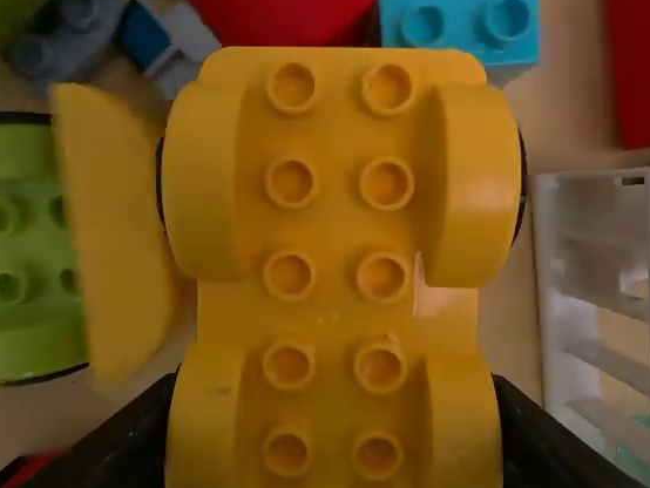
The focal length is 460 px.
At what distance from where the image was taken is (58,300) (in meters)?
0.107

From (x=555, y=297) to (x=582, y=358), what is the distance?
0.052 feet

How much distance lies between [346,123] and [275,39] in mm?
36

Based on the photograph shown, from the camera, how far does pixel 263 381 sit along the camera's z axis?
0.079 meters

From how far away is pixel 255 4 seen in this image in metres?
0.096

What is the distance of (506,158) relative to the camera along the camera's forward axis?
0.066m

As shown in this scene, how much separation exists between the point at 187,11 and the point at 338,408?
3.66 inches

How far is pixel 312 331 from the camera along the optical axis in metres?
0.078

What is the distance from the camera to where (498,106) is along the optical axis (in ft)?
0.226

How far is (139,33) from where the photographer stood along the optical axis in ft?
0.352

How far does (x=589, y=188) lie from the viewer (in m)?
0.101

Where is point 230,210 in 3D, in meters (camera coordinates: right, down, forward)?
(-0.014, -0.005, 0.068)

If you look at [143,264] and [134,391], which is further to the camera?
[134,391]

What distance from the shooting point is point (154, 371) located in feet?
0.429

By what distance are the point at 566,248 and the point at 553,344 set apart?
27mm

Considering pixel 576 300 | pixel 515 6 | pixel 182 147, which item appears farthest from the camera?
pixel 576 300

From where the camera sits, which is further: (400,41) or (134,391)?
(134,391)

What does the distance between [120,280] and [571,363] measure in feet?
0.367

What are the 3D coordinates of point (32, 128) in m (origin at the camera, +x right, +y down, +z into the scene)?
(-0.063, -0.025, 0.097)

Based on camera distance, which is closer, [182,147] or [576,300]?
[182,147]

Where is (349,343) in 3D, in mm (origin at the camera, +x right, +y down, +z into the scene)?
(4, 17, 78)

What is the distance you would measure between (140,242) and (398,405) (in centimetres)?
6.0

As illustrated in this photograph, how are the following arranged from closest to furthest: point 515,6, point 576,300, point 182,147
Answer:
1. point 182,147
2. point 515,6
3. point 576,300
